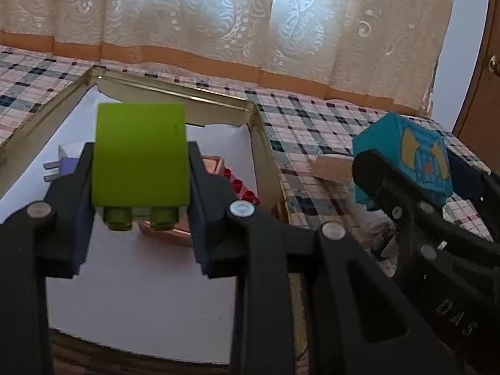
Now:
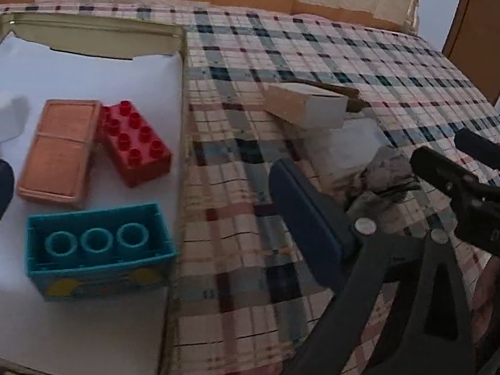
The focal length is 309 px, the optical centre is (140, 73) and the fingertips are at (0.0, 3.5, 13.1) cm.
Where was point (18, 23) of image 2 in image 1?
[104, 79]
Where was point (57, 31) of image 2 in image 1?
[135, 91]
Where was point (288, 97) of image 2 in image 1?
[337, 163]
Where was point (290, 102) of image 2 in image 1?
[338, 167]
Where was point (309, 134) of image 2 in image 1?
[349, 194]
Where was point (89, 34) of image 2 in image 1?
[165, 98]
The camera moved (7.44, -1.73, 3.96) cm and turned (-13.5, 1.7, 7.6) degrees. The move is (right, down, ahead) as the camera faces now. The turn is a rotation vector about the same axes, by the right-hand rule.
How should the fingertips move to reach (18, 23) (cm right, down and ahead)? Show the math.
Match in image 1: (104, 79)
Lens distortion: too large to triangulate
Depth ≈ 31.6 cm
Right of the camera ≈ -13.2 cm
Down from the camera ≈ -5.4 cm
Offset = (right, down, depth) - fingertips = (-13.2, -5.4, 31.6) - (0.0, 3.5, 13.1) = (-13.2, -8.9, 18.5) cm
Is that point where the fingertips would close? no
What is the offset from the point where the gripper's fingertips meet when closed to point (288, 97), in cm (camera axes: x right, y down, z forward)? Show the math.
Match in image 1: (337, 163)
Lens distortion: too large to triangulate
Depth ≈ 22.5 cm
Right of the camera ≈ 11.8 cm
Down from the camera ≈ 1.9 cm
Offset = (right, down, depth) - fingertips = (11.8, 1.9, 22.5) - (0.0, 3.5, 13.1) = (11.8, -1.6, 9.4) cm
Is that point where the fingertips would close? no
